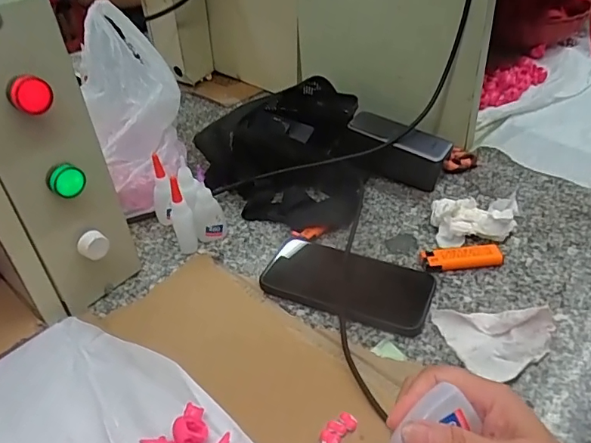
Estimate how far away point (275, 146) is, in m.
0.60
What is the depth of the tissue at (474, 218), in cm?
54.0
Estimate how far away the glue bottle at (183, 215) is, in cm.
53.1
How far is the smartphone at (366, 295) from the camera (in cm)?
49.0
